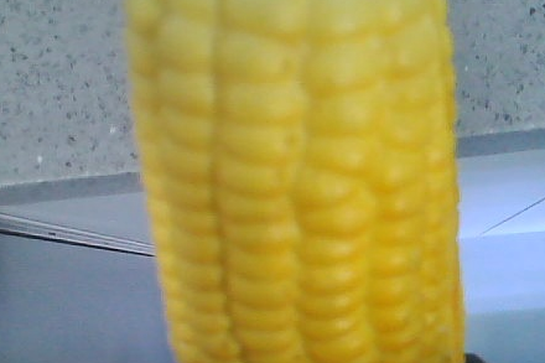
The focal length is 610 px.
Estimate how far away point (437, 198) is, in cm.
8.3
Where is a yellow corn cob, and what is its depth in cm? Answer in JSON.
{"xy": [291, 94], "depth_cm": 7.1}
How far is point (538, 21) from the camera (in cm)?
24.9
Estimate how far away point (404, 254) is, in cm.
8.1
